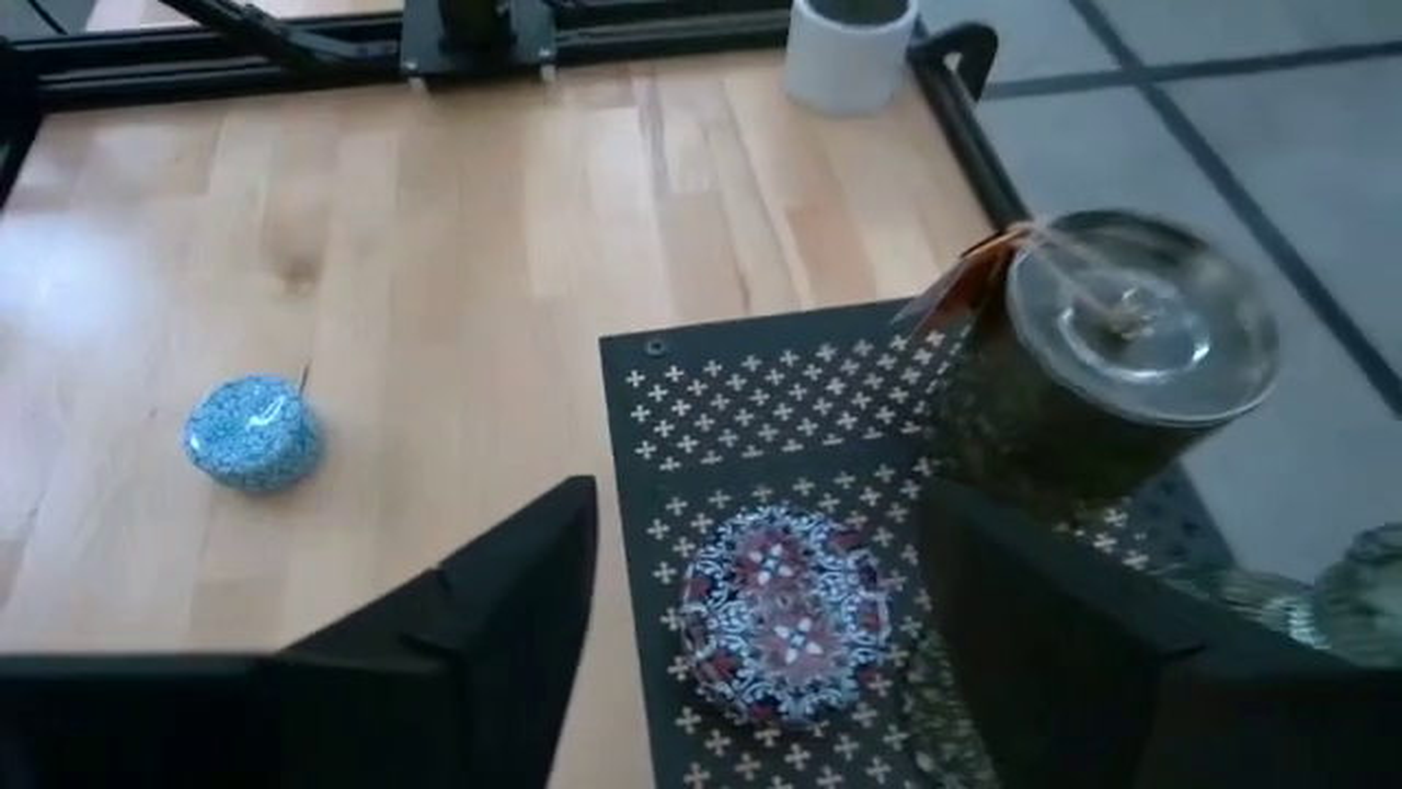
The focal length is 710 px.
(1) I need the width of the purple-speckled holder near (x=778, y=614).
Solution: For the purple-speckled holder near (x=778, y=614), the width is 6.0 cm.
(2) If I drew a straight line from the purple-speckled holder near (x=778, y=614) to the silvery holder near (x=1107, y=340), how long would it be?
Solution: Measured in 3D, the distance from the purple-speckled holder near (x=778, y=614) to the silvery holder near (x=1107, y=340) is 12.2 cm.
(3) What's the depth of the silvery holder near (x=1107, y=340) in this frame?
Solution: In this image, the depth of the silvery holder near (x=1107, y=340) is roughly 20.1 cm.
